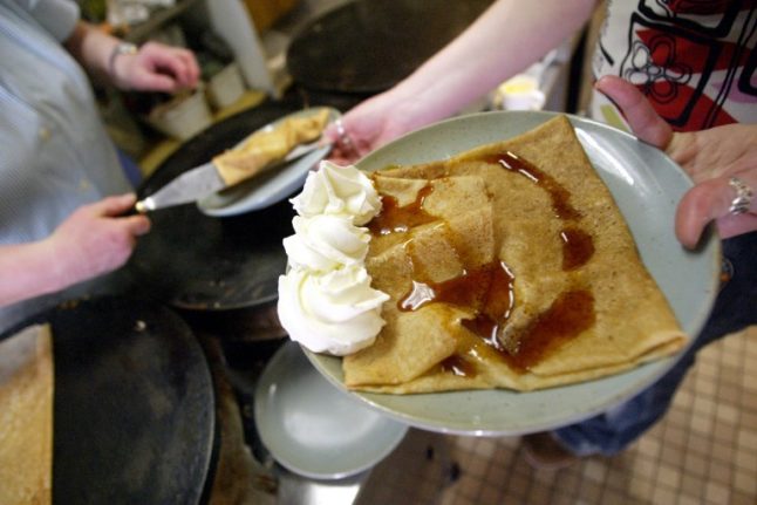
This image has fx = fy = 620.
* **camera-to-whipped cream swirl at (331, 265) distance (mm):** 398
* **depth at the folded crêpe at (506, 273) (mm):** 405
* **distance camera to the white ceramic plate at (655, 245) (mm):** 389
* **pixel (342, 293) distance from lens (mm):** 381
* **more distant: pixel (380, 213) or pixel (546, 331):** pixel (380, 213)
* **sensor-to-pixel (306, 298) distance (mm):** 392
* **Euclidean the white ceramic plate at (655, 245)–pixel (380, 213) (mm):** 184
